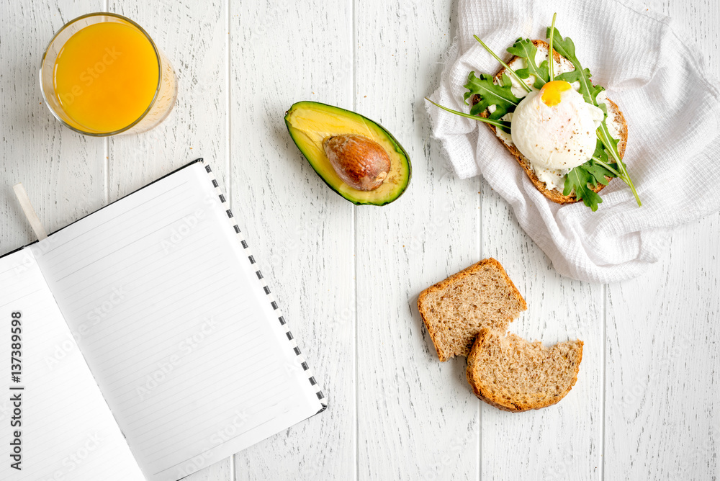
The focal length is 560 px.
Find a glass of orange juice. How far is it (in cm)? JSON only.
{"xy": [107, 76], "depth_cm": 38.4}
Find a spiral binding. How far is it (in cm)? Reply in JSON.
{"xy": [268, 292], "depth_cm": 42.1}
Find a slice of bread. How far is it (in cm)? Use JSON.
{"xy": [522, 160], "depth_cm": 41.8}
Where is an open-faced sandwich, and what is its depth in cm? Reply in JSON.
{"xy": [552, 119], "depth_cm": 39.0}
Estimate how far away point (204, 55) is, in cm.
43.1
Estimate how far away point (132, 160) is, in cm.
43.1
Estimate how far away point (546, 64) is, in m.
0.408
